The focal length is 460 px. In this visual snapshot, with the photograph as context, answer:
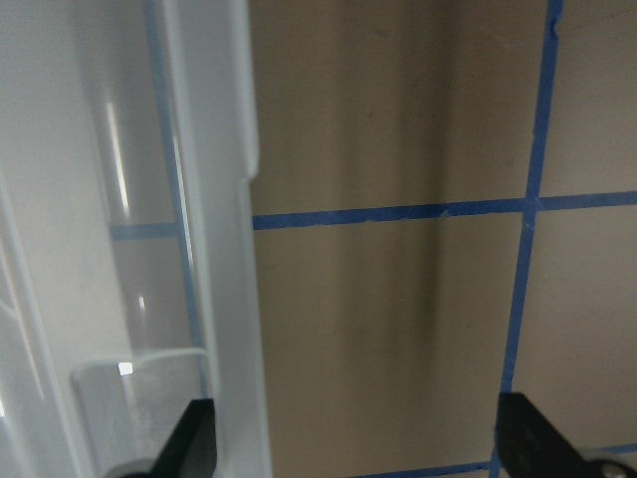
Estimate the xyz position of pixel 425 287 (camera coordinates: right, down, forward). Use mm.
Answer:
(77, 36, 341)

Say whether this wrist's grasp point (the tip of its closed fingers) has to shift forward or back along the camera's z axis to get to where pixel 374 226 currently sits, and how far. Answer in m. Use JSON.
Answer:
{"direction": "forward", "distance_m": 0.160}

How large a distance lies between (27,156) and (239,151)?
0.125 m

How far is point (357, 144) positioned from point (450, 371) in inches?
7.80

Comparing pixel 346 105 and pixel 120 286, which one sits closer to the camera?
pixel 346 105

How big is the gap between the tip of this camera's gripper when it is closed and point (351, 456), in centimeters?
26.4

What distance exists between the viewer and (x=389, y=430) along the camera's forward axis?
38.5 centimetres

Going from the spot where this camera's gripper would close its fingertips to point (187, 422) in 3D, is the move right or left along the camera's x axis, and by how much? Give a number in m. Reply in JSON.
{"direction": "left", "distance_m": 0.049}

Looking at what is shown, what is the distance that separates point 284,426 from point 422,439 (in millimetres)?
119

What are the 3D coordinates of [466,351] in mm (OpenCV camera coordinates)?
(115, 88, 365)

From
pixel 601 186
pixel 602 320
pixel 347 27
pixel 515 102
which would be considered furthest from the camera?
pixel 602 320

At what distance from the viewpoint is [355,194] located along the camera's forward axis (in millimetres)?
311

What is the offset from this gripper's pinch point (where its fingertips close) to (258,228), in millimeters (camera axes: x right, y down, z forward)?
(-54, -65, 152)

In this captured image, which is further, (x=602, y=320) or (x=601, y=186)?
(x=602, y=320)

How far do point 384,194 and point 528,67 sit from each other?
120mm

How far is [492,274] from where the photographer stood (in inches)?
13.49

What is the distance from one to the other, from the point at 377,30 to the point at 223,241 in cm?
16.5

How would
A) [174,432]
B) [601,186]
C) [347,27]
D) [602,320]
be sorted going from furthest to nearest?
[602,320] → [601,186] → [347,27] → [174,432]

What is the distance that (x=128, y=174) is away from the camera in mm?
290

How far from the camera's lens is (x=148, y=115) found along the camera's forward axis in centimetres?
28.0

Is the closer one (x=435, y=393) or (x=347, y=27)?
(x=347, y=27)

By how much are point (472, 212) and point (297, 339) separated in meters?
0.156

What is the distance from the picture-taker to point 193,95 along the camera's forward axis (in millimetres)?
279

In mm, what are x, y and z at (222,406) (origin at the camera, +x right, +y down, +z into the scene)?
(-76, 130, 358)

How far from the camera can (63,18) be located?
0.841 ft

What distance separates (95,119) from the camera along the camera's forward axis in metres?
0.276

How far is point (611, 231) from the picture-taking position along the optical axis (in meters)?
0.340
